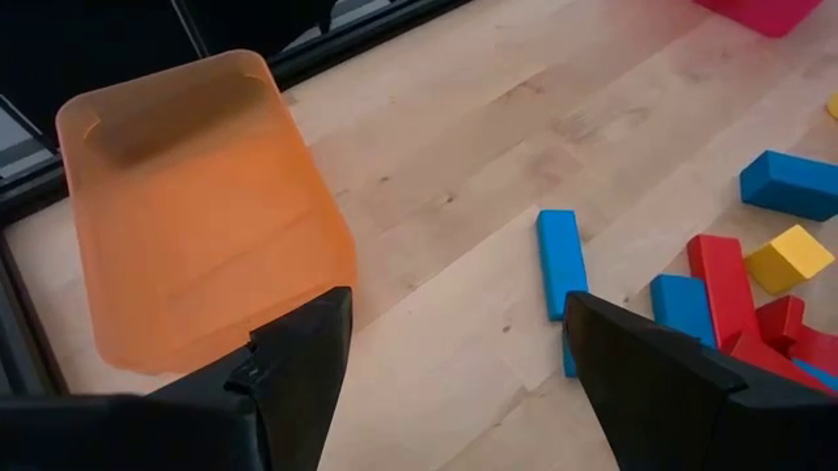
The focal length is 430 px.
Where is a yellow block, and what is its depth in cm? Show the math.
Location: (792, 257)
Edges: (775, 239), (802, 281)
Apparent span = √((802 - 775)² + (281 - 239)²) = 50 px
Real span ≈ 3.0 cm
Depth = focal length · real span / apparent span = 430 · 3.0 / 50 = 25.8 cm
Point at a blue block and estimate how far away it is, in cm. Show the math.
Location: (787, 182)
Edges: (784, 212), (796, 157)
Apparent span = √((796 - 784)² + (212 - 157)²) = 56 px
Real span ≈ 4.0 cm
Depth = focal length · real span / apparent span = 430 · 4.0 / 56 = 30.7 cm
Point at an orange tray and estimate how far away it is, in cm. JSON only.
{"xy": [216, 240], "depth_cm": 29.0}
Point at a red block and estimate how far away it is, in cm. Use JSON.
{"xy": [716, 263], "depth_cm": 28.2}
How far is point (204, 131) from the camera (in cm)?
31.8
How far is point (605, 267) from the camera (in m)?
0.29
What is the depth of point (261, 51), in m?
1.47
